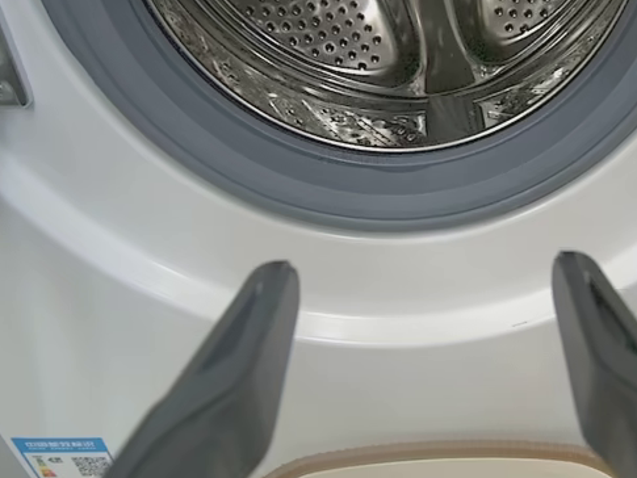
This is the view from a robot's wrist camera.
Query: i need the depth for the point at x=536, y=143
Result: 0.341m
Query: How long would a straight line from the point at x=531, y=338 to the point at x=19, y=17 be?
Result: 0.329m
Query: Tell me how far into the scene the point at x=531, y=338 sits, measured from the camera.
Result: 0.402m
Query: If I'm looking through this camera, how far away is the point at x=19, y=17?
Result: 0.314m
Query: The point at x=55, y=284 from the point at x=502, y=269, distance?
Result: 0.257m
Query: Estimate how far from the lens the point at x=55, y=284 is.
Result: 0.400m
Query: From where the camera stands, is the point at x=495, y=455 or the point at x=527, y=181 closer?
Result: the point at x=527, y=181
